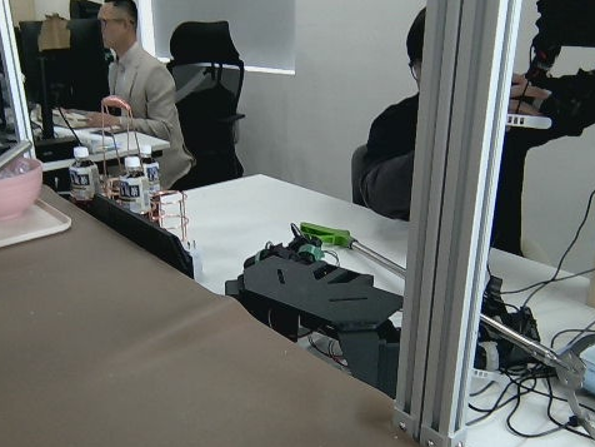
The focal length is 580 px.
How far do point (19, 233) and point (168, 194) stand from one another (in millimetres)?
372

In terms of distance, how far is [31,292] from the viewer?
865 mm

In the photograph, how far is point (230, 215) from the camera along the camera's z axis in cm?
147.6

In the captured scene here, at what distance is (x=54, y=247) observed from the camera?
40.58 inches

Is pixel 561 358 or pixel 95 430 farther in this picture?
pixel 561 358

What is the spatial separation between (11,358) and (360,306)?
1.484ft

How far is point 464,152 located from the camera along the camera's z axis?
0.457 meters

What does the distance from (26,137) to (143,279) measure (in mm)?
667

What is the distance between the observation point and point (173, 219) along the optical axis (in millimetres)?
1368

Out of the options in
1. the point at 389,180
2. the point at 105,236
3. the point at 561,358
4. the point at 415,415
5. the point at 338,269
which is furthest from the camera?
the point at 389,180

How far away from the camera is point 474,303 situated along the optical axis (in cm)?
49.8

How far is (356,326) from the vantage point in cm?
74.7

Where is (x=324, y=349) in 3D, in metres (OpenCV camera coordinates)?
(0.037, 0.176, 0.800)

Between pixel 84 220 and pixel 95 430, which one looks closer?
pixel 95 430

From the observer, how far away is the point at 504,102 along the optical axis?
44.8cm

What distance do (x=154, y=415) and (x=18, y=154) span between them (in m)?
0.867

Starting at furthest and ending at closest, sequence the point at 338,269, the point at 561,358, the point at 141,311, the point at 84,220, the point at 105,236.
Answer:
the point at 84,220 → the point at 105,236 → the point at 338,269 → the point at 141,311 → the point at 561,358

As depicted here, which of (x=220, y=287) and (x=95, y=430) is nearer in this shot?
(x=95, y=430)

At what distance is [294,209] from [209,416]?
963mm

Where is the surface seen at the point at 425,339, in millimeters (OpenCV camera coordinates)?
(116, 106, 528)

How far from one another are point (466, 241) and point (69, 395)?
459 mm

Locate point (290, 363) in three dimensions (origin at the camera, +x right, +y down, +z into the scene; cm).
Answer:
(-0.8, 16.8, 68.7)

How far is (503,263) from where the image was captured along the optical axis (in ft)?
3.936
